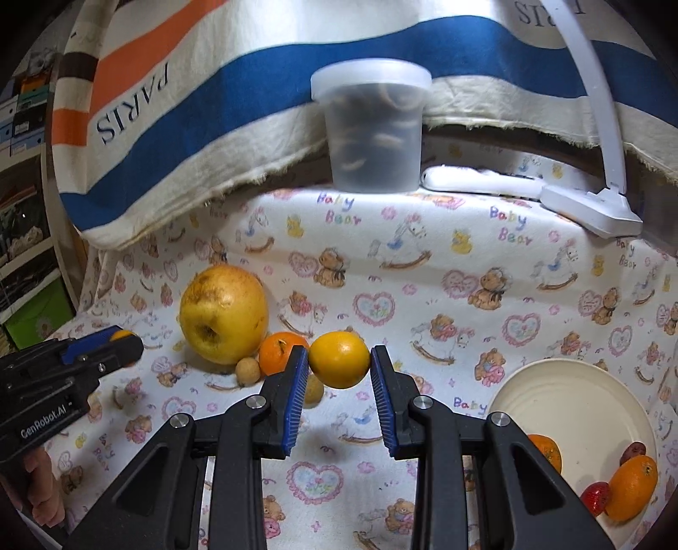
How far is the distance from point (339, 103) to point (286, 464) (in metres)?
0.26

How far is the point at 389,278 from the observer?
0.20 metres

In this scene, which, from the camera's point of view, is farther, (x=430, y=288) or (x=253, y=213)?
(x=253, y=213)

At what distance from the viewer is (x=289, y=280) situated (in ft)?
0.79

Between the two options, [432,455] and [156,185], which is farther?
[156,185]

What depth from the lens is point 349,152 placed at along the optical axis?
0.19 metres

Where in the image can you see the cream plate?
(568,401)

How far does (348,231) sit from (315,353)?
109 millimetres

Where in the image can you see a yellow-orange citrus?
(339, 364)

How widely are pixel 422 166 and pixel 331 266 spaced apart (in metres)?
0.16

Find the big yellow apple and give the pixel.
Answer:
(224,314)

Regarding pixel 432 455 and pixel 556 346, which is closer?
pixel 432 455

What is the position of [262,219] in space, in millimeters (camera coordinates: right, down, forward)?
(-68, -58, 219)

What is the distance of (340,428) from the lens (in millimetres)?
170

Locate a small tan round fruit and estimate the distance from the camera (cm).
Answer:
(248, 369), 20.2 cm

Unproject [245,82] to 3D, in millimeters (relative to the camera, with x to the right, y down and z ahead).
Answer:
(-75, -162, 150)

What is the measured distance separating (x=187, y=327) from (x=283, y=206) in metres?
0.13

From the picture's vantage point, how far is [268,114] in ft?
0.57

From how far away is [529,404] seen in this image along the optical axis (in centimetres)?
15.4

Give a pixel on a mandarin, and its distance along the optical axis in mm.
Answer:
(280, 352), 200 mm

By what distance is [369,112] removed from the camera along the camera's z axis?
0.16m

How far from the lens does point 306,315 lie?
0.25 metres
